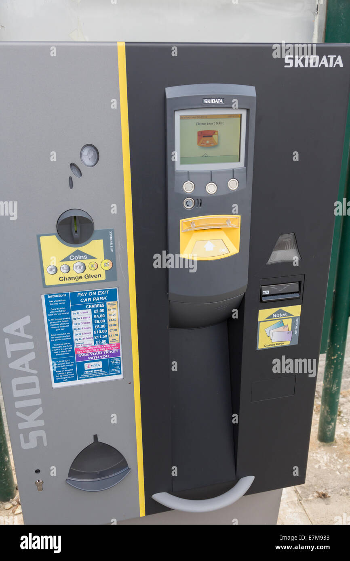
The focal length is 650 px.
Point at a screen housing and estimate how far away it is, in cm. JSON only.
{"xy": [209, 113], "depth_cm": 124.3}
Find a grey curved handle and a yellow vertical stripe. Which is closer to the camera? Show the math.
Grey curved handle: pixel (205, 502), depth ≈ 149.5 cm
Yellow vertical stripe: pixel (131, 260), depth ≈ 132.2 cm
Comparison: 132.2 < 149.5
Answer: yellow vertical stripe
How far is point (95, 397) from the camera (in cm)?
140.2
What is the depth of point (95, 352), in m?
1.38
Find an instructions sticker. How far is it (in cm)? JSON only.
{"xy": [83, 336], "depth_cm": 136.2}
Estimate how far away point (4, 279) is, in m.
1.29
